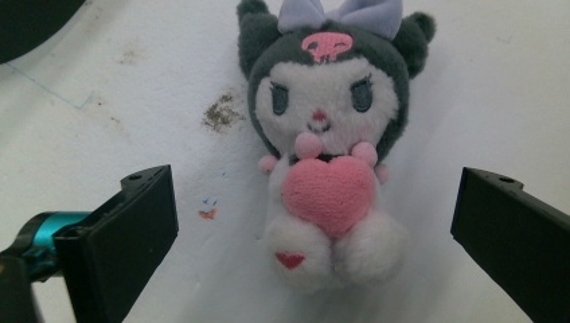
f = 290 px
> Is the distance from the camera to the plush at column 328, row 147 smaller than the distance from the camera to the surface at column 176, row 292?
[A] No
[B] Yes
[B]
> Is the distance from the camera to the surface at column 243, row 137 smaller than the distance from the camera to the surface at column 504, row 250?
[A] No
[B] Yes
[A]
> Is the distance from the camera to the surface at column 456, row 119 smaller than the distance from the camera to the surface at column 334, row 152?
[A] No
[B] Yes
[A]
